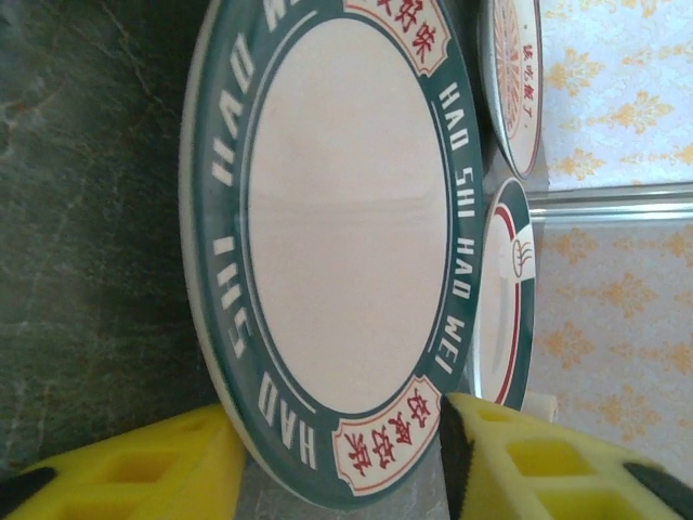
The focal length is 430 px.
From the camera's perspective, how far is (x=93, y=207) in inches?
3.00

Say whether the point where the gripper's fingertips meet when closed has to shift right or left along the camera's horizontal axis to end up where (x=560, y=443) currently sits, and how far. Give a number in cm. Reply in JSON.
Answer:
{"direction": "right", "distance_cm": 3.5}

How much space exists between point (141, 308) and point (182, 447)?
0.029 meters

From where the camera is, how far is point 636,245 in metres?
0.536

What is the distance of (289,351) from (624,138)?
1.758ft

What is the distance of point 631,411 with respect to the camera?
44.7cm

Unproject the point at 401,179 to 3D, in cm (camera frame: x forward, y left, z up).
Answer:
(16.6, -2.3, 3.2)

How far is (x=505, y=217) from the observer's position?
30.6cm

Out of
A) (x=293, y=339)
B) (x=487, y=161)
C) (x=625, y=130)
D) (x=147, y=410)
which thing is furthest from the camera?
(x=625, y=130)

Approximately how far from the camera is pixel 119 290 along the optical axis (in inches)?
3.18

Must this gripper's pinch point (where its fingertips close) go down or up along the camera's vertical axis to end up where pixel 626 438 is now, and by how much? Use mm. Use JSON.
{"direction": "down", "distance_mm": 149}

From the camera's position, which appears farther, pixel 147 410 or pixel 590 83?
pixel 590 83

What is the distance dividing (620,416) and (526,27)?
40.0cm

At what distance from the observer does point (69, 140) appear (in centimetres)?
7.3

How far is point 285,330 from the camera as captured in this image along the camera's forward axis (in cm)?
11.2

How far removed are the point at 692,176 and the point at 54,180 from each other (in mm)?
648

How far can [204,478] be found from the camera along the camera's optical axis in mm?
70

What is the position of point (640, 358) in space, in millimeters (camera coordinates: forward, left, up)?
(469, -333, -108)

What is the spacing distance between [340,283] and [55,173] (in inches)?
3.23

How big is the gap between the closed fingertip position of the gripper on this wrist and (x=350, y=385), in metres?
0.045

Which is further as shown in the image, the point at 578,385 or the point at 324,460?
the point at 578,385

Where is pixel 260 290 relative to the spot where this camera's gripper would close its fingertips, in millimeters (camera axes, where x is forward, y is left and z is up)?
(10, 21, 27)

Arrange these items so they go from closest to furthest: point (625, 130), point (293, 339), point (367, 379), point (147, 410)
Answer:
point (147, 410), point (293, 339), point (367, 379), point (625, 130)

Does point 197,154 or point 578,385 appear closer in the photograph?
point 197,154

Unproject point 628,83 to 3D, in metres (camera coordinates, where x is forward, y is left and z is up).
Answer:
(0.431, -0.294, 0.181)

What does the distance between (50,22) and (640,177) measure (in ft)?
2.075

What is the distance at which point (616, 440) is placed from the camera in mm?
441
